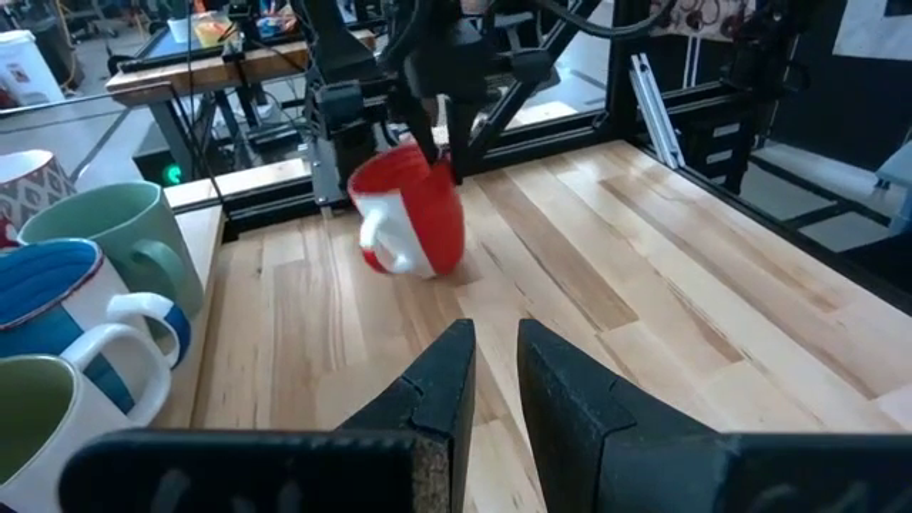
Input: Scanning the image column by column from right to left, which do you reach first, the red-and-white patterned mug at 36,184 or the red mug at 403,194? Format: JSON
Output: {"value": "the red mug"}
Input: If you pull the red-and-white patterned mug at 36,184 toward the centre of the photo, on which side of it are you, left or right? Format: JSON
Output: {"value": "right"}
